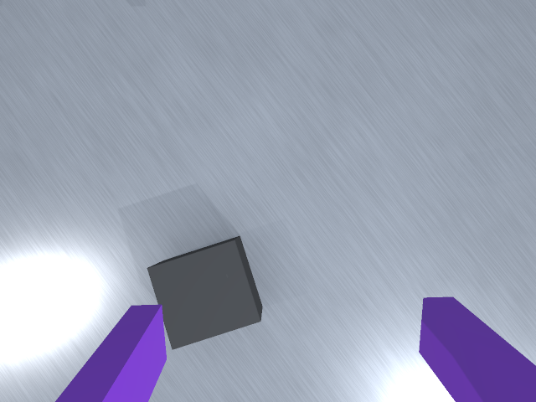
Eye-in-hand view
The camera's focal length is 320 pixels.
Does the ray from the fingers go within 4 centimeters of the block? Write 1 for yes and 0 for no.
0
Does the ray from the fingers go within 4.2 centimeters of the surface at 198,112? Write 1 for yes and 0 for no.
0
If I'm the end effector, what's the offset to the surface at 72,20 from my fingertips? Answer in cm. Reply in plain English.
14.0 centimeters to the left, 13.0 centimeters up and 16.4 centimeters forward, gripper frame.
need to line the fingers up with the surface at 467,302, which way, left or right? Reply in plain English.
Confirmed: right.
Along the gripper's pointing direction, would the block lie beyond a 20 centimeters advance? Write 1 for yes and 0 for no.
0
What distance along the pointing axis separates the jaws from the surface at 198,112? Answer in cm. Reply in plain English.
The surface at 198,112 is 14.7 centimeters ahead.
